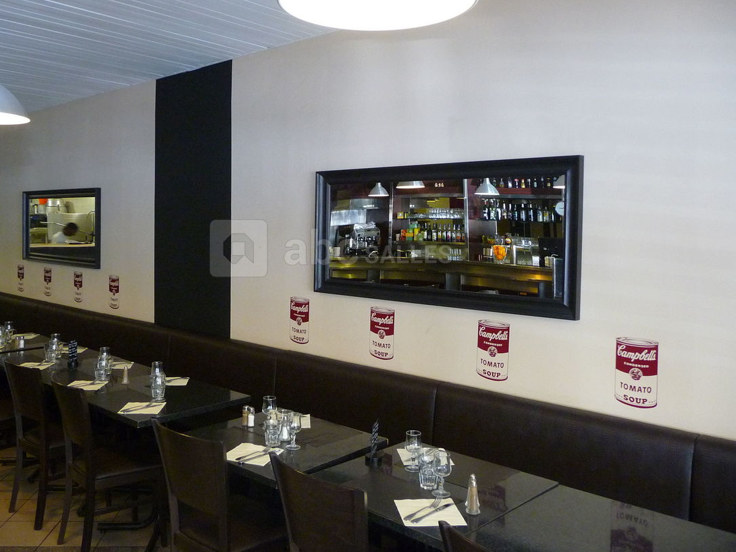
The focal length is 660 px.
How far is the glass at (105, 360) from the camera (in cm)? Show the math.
Endpoints: (107, 346), (107, 374)
Physical size ≈ 18.0 cm
Size in the image = 374 - 346 = 28 px
Depth = focal length * physical size / size in the image = 660 * 18.0 / 28 = 424.3 cm
